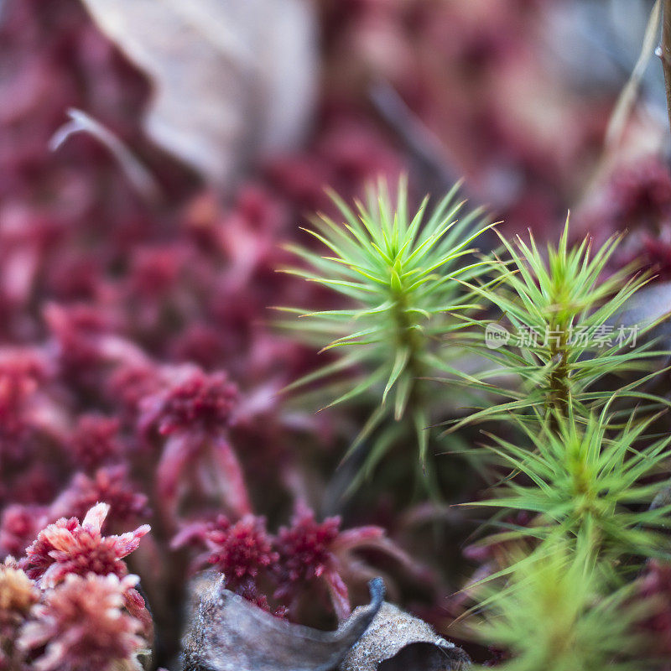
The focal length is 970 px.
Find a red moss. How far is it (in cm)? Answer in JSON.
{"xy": [79, 548], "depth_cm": 8.4}
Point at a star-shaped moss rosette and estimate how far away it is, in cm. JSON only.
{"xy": [387, 307], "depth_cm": 9.2}
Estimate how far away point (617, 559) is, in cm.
8.5
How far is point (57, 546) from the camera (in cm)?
8.4
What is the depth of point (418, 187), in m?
0.129
